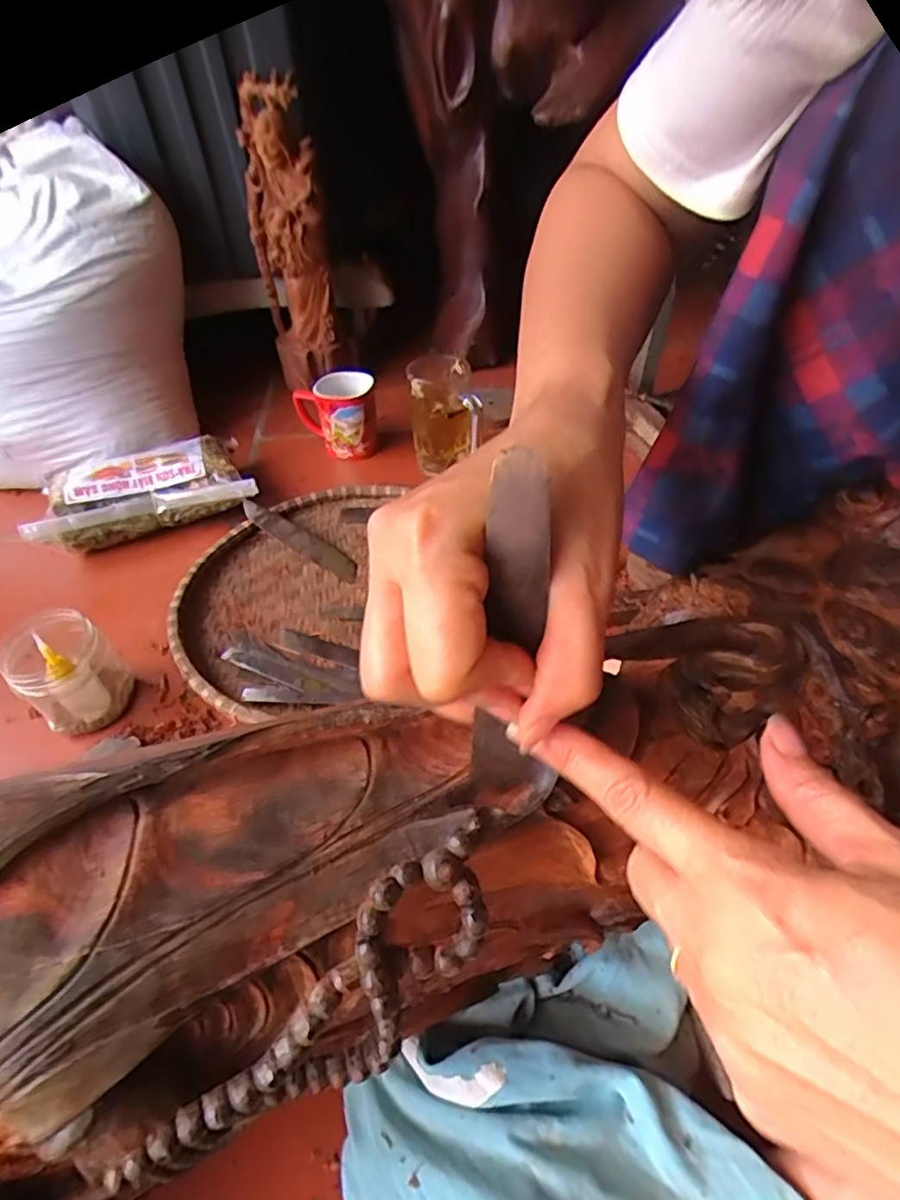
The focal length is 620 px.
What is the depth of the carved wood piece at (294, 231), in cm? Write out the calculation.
Endpoints: (265, 77), (309, 387)
True size: about 42.0 cm
Apparent size = sqrt((309 - 265)^2 + (387 - 77)^2) = 313 px
Distance = focal length * true size / apparent size = 620 * 42.0 / 313 = 83.2 cm
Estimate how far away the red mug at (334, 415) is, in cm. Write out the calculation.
Endpoints: (341, 370), (341, 460)
True size: about 11.8 cm
Apparent size = 460 - 370 = 90 px
Distance = focal length * true size / apparent size = 620 * 11.8 / 90 = 81.3 cm
